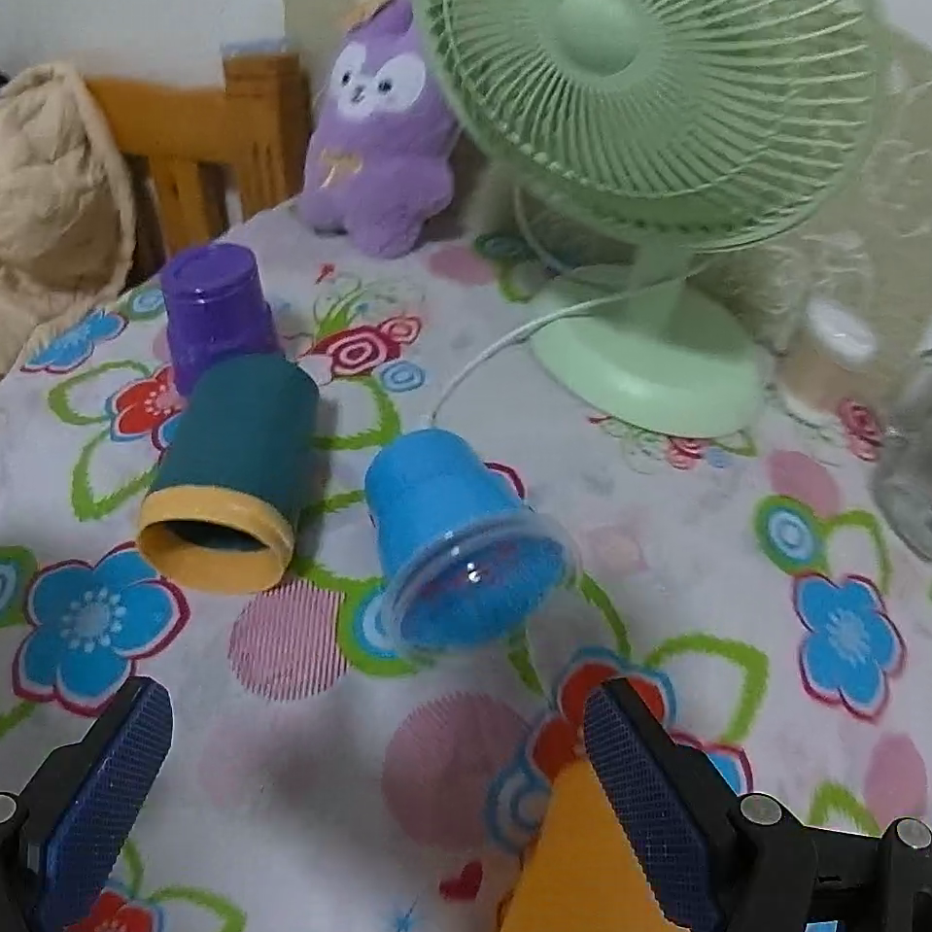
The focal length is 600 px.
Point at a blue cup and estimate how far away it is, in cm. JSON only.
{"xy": [460, 532], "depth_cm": 19.6}
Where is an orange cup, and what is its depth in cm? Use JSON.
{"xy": [586, 881], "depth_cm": 16.2}
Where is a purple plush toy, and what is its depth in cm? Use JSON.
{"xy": [382, 123], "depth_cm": 35.4}
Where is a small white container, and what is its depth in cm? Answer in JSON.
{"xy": [834, 347], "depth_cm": 28.1}
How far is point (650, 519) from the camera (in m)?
0.280
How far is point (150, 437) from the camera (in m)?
0.316
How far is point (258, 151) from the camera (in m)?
0.479
